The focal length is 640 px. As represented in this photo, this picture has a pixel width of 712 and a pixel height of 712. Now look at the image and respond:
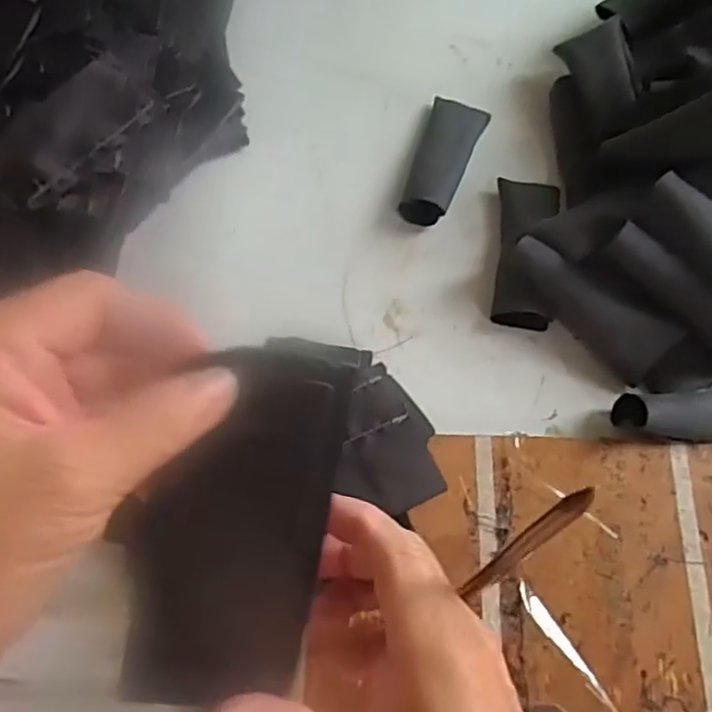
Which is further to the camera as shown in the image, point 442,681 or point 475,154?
point 475,154

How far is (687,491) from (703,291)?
0.109 meters

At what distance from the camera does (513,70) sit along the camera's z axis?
1.612 ft

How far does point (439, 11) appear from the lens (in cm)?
51.6

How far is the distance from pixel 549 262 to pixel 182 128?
0.855 ft

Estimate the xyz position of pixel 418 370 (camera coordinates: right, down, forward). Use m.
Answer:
(0.038, 0.009, 0.390)

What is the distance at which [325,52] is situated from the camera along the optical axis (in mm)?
502

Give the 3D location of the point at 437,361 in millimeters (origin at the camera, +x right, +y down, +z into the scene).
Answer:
(50, 3, 395)

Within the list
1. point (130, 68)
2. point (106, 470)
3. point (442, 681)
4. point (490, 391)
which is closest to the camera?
point (106, 470)

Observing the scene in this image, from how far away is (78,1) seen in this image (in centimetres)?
42.8

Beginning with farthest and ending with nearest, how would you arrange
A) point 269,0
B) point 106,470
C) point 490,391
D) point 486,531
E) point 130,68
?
point 269,0, point 130,68, point 490,391, point 486,531, point 106,470

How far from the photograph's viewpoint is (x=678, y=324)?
0.357m

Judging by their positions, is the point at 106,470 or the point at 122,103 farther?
the point at 122,103

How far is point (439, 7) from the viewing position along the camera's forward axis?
517mm

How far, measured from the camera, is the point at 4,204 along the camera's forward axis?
393mm

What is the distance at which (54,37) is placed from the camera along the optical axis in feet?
1.378

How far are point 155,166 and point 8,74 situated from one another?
0.105 meters

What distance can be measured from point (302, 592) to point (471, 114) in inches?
14.62

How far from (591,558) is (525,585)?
39 mm

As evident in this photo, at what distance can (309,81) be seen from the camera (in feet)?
1.607

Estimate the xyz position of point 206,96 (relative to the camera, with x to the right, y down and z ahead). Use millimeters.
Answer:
(-105, -182, 451)

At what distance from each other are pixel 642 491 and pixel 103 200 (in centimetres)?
36.7

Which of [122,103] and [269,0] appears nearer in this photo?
[122,103]
